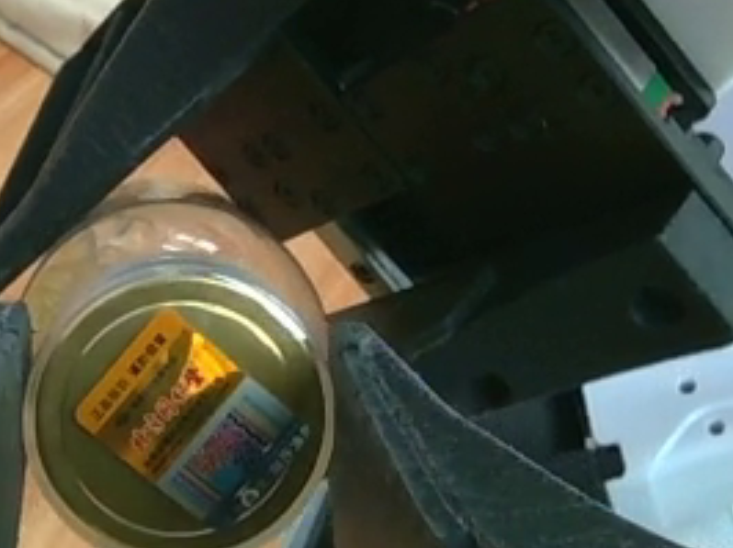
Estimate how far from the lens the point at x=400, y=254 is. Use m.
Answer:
It's roughly 0.221 m from the lens.
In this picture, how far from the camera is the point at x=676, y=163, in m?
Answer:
About 0.168 m.
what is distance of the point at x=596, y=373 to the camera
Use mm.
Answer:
About 179 mm.
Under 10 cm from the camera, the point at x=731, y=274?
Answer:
No.
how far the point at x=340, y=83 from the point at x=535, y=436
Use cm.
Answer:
approx 26.3 cm
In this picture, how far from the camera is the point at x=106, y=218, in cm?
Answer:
The camera is 15.9 cm from the point at x=106, y=218.
